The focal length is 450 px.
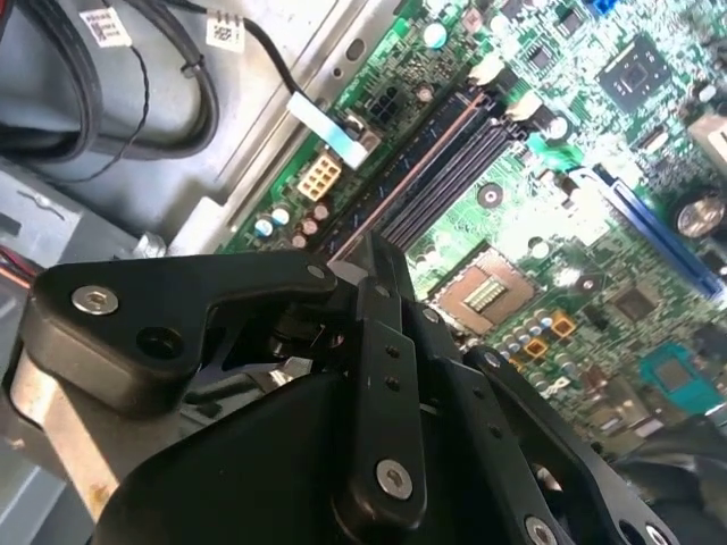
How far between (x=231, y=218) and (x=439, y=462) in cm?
17.2

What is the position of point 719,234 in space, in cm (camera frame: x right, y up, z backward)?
(16.9, 1.8, -21.1)

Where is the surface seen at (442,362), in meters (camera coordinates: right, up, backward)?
(0.018, -0.020, -0.099)

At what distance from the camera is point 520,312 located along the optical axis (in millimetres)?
237

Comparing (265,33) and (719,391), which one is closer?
(265,33)

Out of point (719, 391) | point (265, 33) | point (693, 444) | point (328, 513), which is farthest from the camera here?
point (719, 391)

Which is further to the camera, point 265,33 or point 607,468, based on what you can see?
point 265,33

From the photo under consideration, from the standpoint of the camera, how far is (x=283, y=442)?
6.9 cm

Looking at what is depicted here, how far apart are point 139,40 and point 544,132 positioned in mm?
173

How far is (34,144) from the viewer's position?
17.9 centimetres

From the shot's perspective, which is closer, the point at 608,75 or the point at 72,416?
the point at 72,416

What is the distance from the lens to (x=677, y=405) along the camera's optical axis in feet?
0.76

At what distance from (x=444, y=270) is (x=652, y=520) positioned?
15.0cm

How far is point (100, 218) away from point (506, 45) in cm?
19.6

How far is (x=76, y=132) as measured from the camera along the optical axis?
7.13 inches

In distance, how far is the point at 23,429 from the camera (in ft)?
0.24

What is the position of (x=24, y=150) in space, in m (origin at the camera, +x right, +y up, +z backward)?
(-0.136, 0.049, -0.179)

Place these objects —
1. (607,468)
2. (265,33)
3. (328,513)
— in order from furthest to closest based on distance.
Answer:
(265,33), (607,468), (328,513)

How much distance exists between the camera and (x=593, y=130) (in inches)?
7.46

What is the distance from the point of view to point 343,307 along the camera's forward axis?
0.11m

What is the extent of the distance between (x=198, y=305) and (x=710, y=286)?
246 millimetres

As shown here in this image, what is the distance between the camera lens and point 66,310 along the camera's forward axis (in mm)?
65

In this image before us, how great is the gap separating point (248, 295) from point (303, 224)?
0.356 ft
